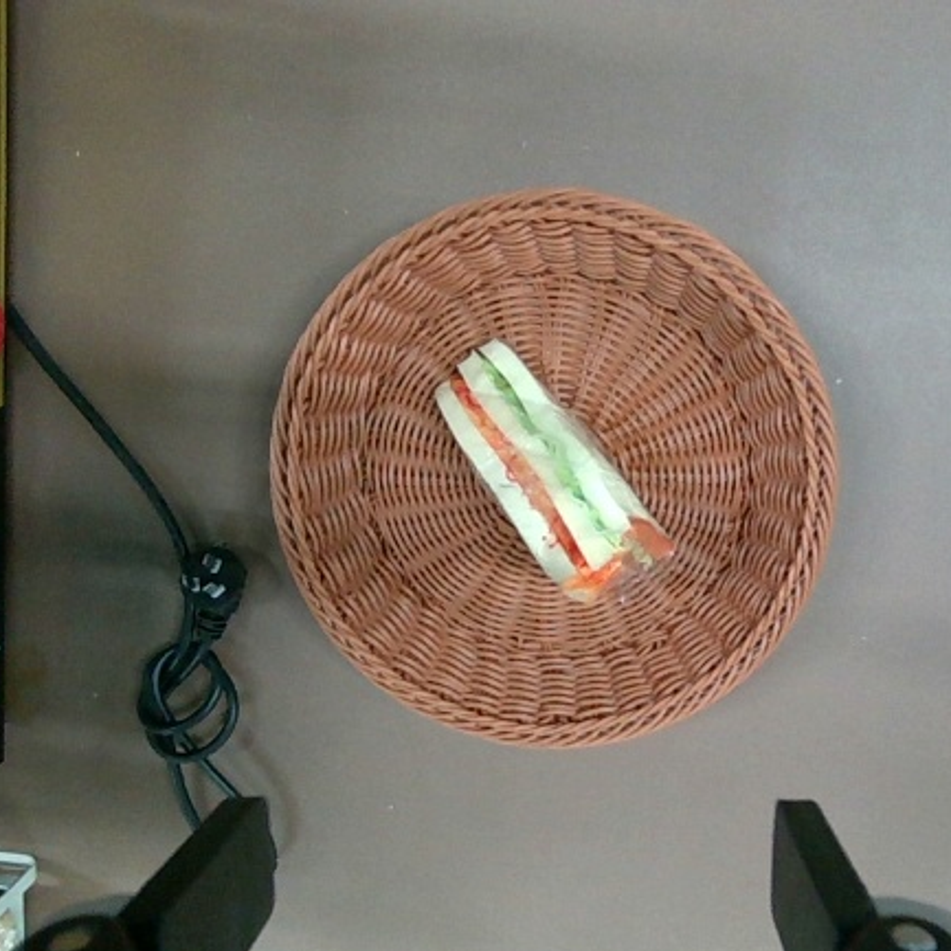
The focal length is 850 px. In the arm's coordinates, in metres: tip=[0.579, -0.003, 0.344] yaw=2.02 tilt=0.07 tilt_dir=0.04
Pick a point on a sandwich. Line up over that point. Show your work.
Sandwich: at (583, 526)
Spot straight below the gripper: (576, 544)
Offset right in the picture ~ 0.003 m
Offset up in the picture ~ 0.008 m
Picture right, in the arm's axes = (cos(yaw), sin(yaw)) = (cos(2.02), sin(2.02)) = (-0.434, 0.901)
Picture up, in the arm's axes = (-sin(yaw), cos(yaw)) = (-0.901, -0.434)
Move = offset right * picture right + offset up * picture up = 0.003 * (-0.434, 0.901) + 0.008 * (-0.901, -0.434) = (-0.009, -0.001) m
Target = tip + move = (0.579, -0.003) + (-0.009, -0.001) = (0.570, -0.004) m
Length of the move = sqrt((-0.009)**2 + (-0.001)**2) = 0.009 m
Lined up before moving (within 0.02 m)? 0.009 < 0.02, so yes
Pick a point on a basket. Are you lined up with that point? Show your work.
Basket: at (646, 328)
Spot straight below the gripper: (576, 544)
Offset right in the picture ~ 0.034 m
Offset up in the picture ~ 0.093 m
Picture right, in the arm's axes = (cos(yaw), sin(yaw)) = (cos(2.02), sin(2.02)) = (-0.434, 0.901)
Picture up, in the arm's axes = (-sin(yaw), cos(yaw)) = (-0.901, -0.434)
Move = offset right * picture right + offset up * picture up = 0.034 * (-0.434, 0.901) + 0.093 * (-0.901, -0.434) = (-0.099, -0.010) m
Target = tip + move = (0.579, -0.003) + (-0.099, -0.010) = (0.480, -0.013) m
Length of the move = sqrt((-0.099)**2 + (-0.010)**2) = 0.100 m
Lined up (within 0.02 m)? 0.100 >= 0.02, so no
